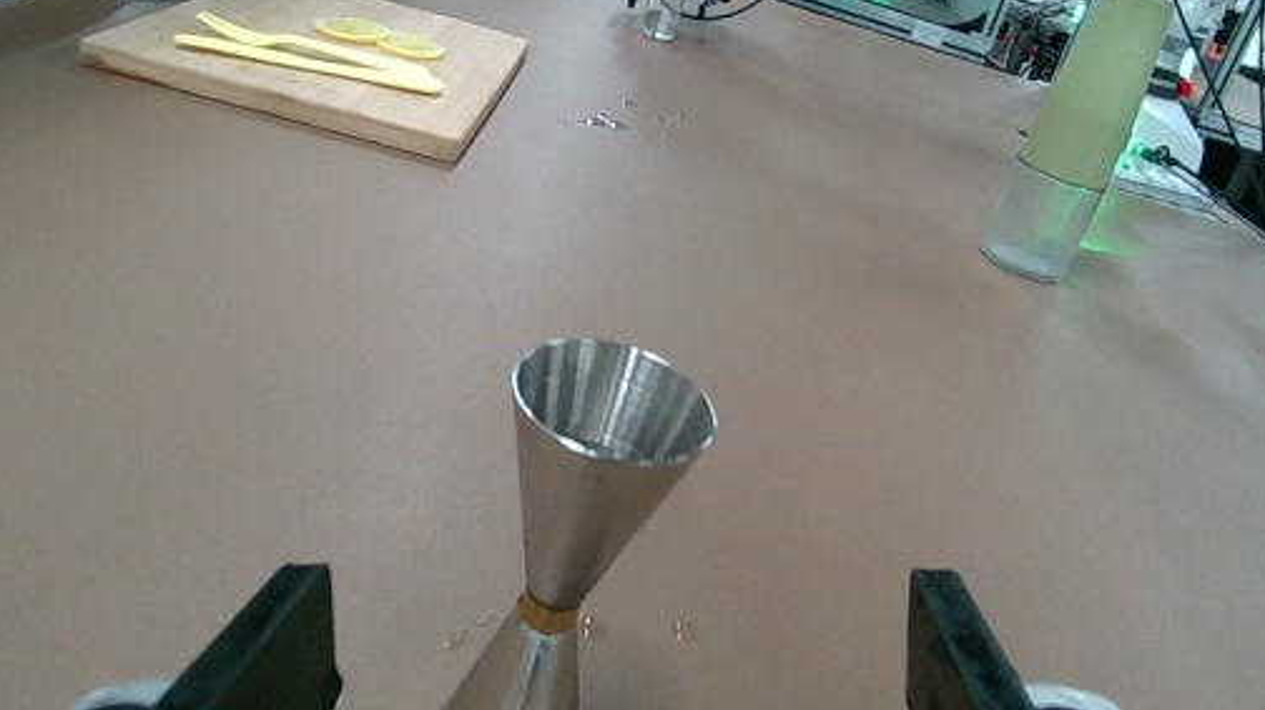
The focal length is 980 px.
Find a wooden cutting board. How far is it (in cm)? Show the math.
Location: (435, 126)
Edge pixels: (158, 10), (494, 102)
Size in the image = √((494 - 158)² + (102 - 10)²) = 348 px
True size ≈ 24.6 cm
Depth = focal length × true size / size in the image = 980 × 24.6 / 348 = 69.3 cm
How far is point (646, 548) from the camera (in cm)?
35.0
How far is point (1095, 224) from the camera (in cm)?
99.6
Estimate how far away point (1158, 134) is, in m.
1.208
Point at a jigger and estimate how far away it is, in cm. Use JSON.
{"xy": [613, 422], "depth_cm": 23.5}
